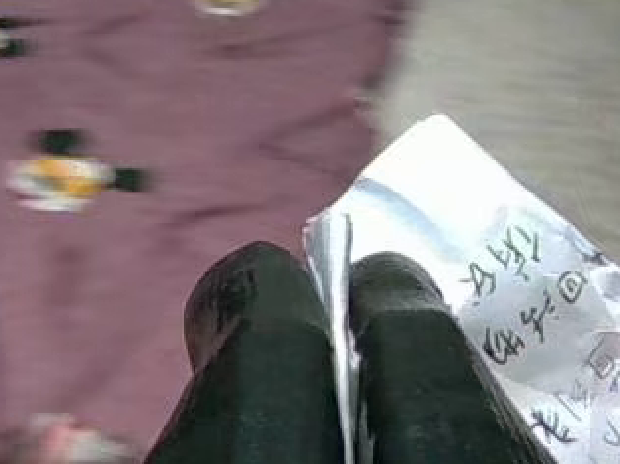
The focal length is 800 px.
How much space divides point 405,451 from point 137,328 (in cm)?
53.7

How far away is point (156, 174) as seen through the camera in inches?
29.62

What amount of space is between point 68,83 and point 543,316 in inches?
33.14

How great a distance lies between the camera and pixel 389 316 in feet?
0.26

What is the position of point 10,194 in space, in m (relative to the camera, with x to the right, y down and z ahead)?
(-0.268, -0.033, 0.705)

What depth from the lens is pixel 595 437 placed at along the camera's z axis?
0.384 feet

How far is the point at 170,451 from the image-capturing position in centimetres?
6.3

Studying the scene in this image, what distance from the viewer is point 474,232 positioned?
11.5 cm

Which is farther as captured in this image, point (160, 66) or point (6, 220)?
point (160, 66)

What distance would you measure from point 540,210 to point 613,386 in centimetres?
2.8

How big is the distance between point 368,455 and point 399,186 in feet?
0.18

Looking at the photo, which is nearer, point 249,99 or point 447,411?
point 447,411

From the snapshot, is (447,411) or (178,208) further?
(178,208)

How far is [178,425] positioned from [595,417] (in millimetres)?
75

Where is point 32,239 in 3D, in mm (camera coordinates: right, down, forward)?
(-231, 7, 655)

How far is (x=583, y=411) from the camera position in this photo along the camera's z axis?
0.12m

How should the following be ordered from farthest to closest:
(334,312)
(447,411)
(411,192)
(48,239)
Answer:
(48,239) > (411,192) > (334,312) > (447,411)

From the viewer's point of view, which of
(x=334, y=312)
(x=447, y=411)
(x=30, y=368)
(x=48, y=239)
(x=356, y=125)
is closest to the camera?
(x=447, y=411)

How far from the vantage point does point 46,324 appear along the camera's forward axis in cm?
57.5

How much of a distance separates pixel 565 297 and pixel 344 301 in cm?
4.5

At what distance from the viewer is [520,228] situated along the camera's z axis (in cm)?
11.6

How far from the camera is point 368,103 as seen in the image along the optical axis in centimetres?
89.7

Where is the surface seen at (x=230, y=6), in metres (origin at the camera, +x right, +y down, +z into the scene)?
(-0.108, -0.298, 1.074)
